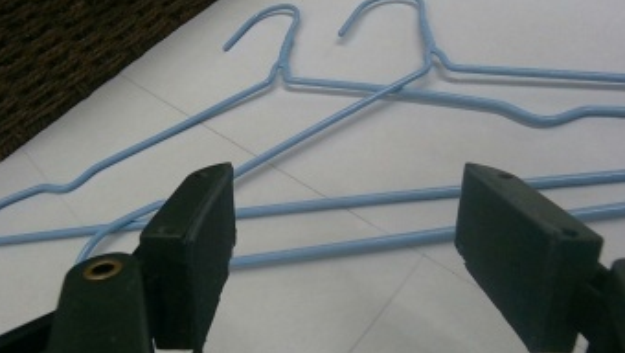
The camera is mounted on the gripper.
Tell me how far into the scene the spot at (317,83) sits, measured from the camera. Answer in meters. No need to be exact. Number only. 0.25
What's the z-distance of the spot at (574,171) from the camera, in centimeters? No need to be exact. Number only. 17
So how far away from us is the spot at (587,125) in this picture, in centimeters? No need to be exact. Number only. 18
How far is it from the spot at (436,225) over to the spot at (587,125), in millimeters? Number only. 87
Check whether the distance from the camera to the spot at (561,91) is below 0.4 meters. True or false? true
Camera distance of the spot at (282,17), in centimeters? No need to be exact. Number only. 31
